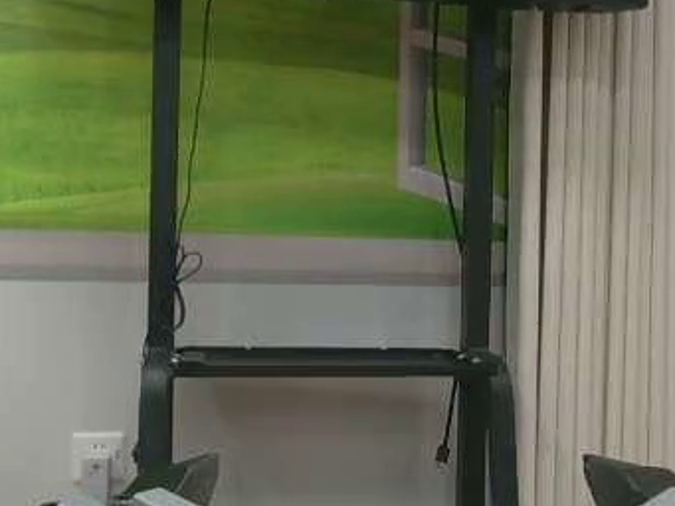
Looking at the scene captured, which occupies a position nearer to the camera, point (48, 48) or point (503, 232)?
point (48, 48)

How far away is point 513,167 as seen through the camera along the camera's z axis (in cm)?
136.8

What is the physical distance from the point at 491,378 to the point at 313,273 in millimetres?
380

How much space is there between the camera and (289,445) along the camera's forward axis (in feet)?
4.523

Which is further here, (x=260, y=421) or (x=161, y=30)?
(x=260, y=421)

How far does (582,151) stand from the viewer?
133.7 centimetres

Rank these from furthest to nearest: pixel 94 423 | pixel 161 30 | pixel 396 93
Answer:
pixel 396 93 > pixel 94 423 > pixel 161 30

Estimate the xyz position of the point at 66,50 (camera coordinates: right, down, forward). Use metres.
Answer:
(-0.447, -0.334, 1.311)

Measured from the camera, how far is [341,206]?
4.595 feet

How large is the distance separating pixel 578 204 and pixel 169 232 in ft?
2.269

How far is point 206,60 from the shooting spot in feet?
4.452

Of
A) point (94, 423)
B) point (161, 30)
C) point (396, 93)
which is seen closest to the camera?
point (161, 30)

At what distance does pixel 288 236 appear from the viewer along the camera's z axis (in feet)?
4.534

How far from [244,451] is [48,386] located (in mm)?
350

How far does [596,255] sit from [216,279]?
26.19 inches

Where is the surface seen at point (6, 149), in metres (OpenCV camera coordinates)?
(-0.539, -0.168, 1.291)

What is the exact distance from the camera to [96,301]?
1.316 meters

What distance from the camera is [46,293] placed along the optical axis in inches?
51.21

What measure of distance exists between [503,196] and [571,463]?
0.492 metres

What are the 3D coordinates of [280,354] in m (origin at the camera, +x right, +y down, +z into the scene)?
(-0.088, 0.160, 1.205)

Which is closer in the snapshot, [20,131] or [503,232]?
[20,131]

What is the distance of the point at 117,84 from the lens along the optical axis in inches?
52.22

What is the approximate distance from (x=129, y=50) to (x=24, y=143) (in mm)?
233
